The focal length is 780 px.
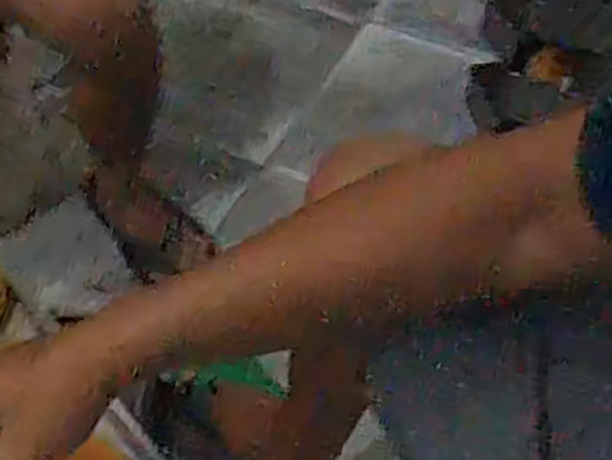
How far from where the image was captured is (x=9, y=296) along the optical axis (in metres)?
0.772

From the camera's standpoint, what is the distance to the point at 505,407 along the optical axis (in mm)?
454

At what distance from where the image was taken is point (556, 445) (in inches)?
17.15

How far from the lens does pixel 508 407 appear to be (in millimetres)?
452

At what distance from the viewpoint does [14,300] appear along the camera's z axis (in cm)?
77.4
